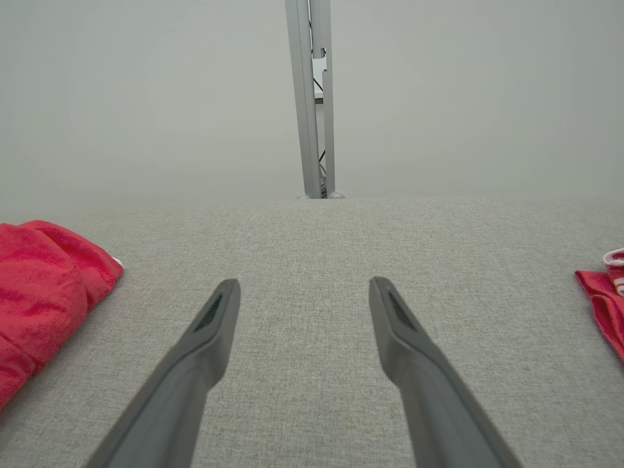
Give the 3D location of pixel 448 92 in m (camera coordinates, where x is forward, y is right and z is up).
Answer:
(0.580, 0.234, 0.243)

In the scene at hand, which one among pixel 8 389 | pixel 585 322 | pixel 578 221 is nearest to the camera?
pixel 8 389

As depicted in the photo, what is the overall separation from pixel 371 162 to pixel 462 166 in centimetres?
17.2

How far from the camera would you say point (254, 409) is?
160 millimetres

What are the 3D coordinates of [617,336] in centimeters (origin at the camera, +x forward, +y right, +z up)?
(18.3, 17.8, -5.9)

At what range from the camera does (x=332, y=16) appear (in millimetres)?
548

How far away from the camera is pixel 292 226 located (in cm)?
32.9

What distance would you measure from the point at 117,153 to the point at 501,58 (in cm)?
73.6

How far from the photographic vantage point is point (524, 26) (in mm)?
519

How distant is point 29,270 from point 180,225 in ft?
0.550

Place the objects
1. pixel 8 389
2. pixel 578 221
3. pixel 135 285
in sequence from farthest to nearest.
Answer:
pixel 578 221 > pixel 135 285 > pixel 8 389

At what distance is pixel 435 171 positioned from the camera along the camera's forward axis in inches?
25.59

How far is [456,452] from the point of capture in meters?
0.055

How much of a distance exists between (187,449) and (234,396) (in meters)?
0.112

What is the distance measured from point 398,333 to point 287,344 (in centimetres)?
12.6

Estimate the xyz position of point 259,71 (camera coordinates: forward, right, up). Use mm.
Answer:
(587, -95, 287)

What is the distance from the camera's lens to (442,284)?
0.772 feet

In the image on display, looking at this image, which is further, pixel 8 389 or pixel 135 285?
pixel 135 285

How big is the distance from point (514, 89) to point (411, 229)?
424 mm

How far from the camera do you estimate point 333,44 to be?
22.34 inches

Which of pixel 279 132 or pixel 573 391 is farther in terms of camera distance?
pixel 279 132

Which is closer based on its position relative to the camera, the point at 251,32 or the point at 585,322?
the point at 585,322

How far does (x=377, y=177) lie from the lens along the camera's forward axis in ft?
2.215
